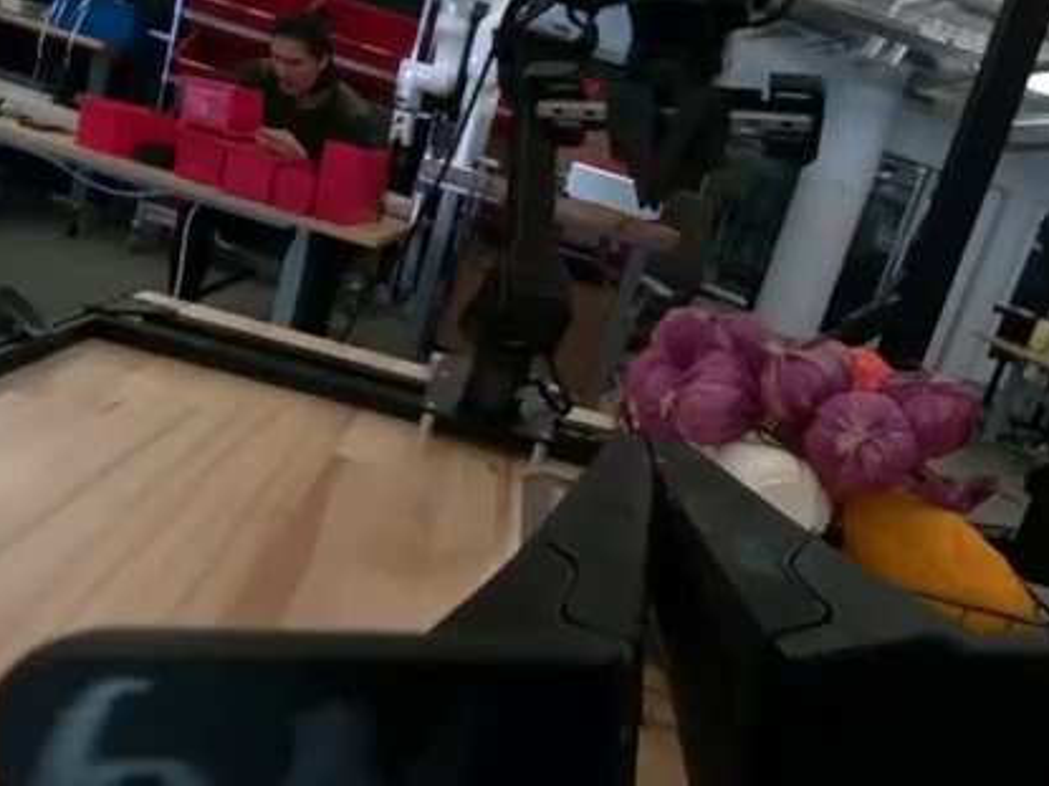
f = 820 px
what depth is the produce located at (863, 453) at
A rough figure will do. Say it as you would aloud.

fifteen inches

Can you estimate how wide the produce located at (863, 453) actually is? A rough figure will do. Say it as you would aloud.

two inches

